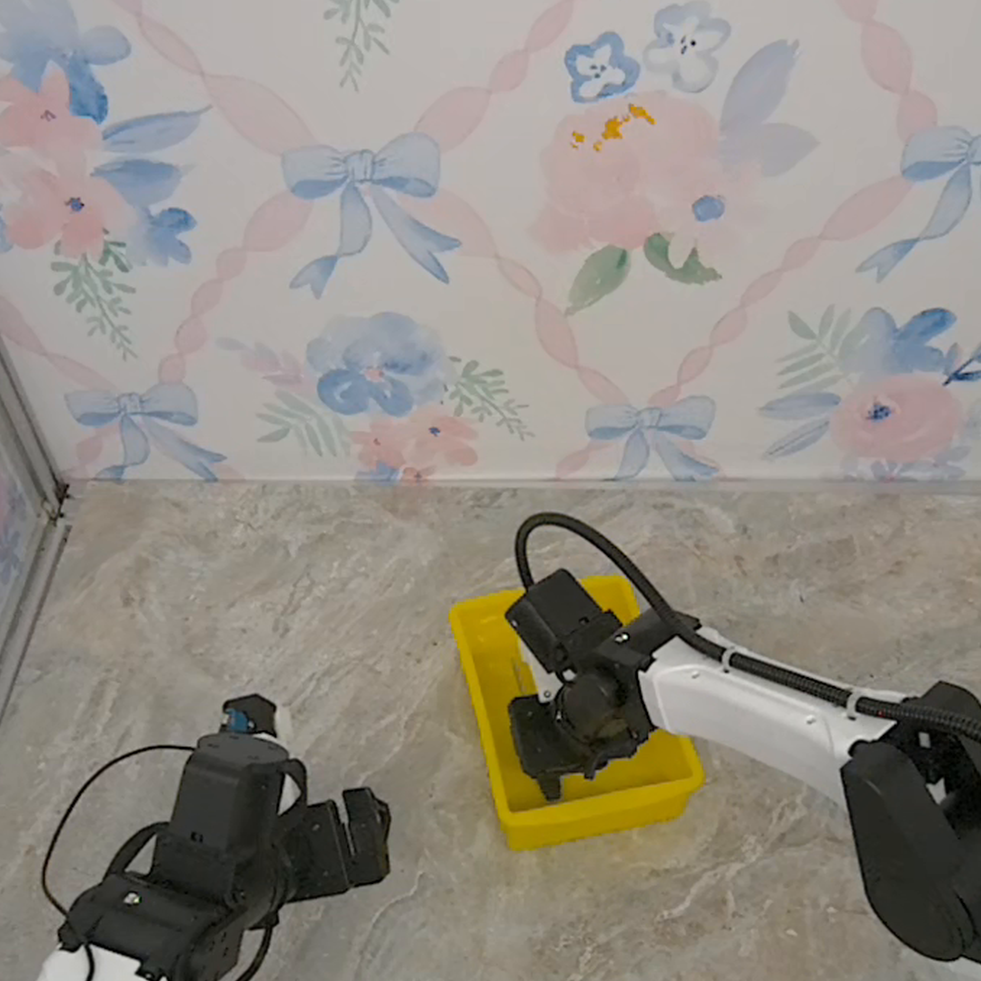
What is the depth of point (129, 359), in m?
1.129
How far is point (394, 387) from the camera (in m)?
1.160
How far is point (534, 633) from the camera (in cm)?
82.7
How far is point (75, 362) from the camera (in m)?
1.135
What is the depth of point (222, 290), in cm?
107.1
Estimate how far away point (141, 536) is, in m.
1.188
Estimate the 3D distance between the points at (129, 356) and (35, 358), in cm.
9.8
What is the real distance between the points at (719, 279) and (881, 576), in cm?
35.8
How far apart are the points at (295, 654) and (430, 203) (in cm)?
45.4
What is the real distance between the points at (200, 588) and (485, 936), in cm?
48.4
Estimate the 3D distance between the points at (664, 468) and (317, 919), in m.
0.639
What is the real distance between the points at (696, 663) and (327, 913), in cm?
41.4
